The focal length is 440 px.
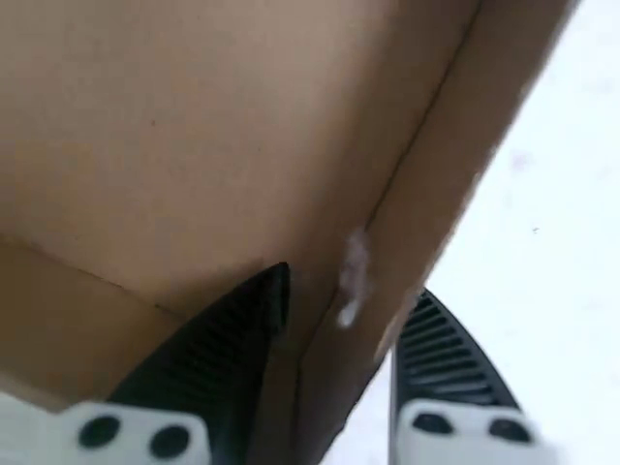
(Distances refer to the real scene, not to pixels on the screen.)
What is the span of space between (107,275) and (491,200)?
0.126 meters

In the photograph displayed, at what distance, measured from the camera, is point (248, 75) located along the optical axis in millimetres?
130

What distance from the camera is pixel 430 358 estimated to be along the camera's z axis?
3.77 inches

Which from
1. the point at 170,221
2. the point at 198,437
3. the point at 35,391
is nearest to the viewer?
the point at 198,437

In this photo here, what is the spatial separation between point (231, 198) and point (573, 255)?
11.0cm

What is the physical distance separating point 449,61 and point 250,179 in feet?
0.223

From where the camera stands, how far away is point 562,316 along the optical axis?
0.472 feet

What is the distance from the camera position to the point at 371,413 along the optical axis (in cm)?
15.4

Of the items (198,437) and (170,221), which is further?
(170,221)

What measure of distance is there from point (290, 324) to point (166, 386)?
0.211 feet

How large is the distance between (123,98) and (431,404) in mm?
116

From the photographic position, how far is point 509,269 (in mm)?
141

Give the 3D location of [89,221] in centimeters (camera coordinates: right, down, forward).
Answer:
(-7.2, -0.4, 13.7)

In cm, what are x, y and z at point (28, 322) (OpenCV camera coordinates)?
(-7.6, 2.3, 11.4)

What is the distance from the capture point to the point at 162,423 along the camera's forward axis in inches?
2.90

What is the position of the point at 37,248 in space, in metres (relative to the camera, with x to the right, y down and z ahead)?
(-0.089, 0.005, 0.138)

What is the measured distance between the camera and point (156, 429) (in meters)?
0.073

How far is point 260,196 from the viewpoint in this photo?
0.449 feet

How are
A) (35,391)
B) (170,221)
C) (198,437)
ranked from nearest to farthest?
(198,437) → (35,391) → (170,221)

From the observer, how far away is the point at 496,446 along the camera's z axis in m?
0.072

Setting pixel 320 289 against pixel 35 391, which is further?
pixel 320 289
